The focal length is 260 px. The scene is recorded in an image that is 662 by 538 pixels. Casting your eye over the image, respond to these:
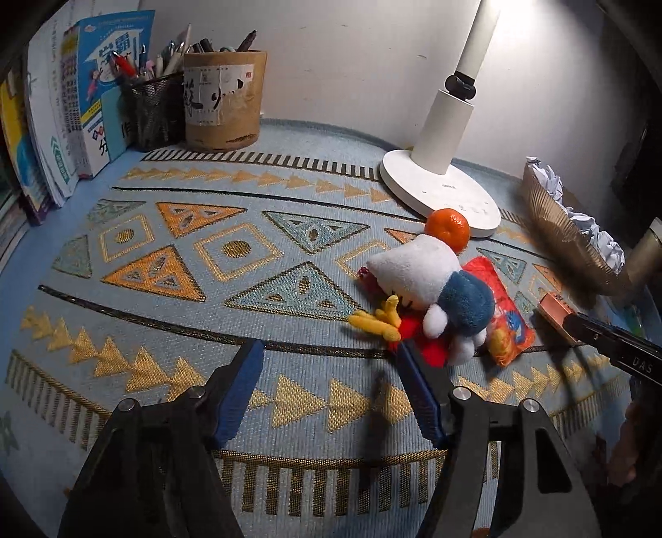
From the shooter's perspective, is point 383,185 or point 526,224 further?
point 526,224

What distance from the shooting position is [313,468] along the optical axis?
0.093 meters

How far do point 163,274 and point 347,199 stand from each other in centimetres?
16.7

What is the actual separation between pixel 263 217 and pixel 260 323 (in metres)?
0.091

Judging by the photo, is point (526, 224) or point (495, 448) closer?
point (495, 448)

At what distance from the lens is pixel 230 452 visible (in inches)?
3.54

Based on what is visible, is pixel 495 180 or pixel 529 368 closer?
pixel 529 368

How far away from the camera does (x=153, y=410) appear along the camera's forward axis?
2.47 inches

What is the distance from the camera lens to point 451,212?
0.597 feet

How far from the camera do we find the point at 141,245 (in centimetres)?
15.1

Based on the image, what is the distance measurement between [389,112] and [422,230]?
0.197 m

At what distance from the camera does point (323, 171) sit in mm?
251

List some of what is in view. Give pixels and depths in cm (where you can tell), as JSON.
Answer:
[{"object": "patterned cloth", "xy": [207, 248], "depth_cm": 16.1}, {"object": "mesh pen holder", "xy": [155, 109]}, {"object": "mandarin", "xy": [448, 223], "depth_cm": 18.0}, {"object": "round cardboard pot", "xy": [223, 99], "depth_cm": 20.1}, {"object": "orange snack bag", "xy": [507, 318], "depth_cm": 14.2}]

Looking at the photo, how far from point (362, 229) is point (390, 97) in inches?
8.67

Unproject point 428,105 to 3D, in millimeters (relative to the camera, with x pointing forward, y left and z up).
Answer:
(274, -138, 237)

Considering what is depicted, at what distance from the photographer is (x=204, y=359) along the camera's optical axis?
116mm

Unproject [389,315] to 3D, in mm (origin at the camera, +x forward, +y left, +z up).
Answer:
(138, -34, -22)

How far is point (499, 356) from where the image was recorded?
13.0cm
